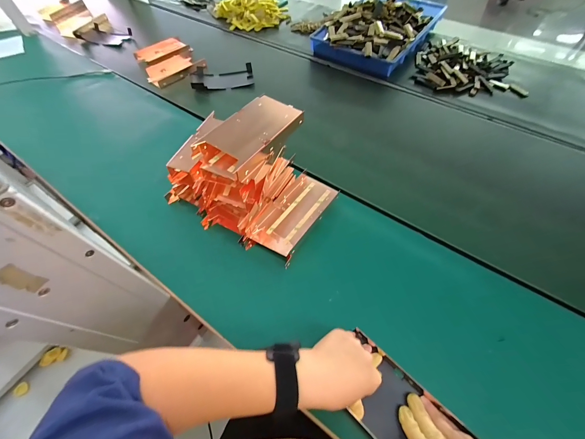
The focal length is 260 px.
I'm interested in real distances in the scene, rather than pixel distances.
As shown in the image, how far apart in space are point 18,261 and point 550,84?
1108 millimetres

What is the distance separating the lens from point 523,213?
19.86 inches

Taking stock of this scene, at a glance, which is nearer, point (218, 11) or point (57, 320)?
point (57, 320)

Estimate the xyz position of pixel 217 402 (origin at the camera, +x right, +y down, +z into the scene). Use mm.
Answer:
(-69, 168, 236)

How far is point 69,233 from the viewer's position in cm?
23.8

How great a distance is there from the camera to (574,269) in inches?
20.13

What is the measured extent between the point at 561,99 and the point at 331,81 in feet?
1.962

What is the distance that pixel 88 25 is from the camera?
0.903 m

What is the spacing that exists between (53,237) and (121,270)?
0.295ft

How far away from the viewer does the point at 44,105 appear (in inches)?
24.64

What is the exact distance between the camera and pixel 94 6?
3.568 ft

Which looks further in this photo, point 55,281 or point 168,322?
point 168,322

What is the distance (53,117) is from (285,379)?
30.25 inches

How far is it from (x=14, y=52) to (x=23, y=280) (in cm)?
103.7

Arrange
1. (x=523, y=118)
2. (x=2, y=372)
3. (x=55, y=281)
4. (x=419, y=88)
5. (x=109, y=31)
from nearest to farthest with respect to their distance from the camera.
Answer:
1. (x=55, y=281)
2. (x=2, y=372)
3. (x=523, y=118)
4. (x=419, y=88)
5. (x=109, y=31)

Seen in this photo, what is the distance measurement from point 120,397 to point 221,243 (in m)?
0.279

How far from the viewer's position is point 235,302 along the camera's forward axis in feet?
1.404

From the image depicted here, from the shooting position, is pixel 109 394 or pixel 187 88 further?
pixel 187 88

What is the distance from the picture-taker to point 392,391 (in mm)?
335

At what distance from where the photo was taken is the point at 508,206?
1.729 ft

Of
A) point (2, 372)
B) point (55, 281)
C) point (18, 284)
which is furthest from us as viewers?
point (2, 372)

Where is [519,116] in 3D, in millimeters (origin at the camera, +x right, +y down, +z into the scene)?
(518, -233, 585)

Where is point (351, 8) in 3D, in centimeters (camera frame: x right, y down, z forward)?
(18.3, -65.3, 79.4)
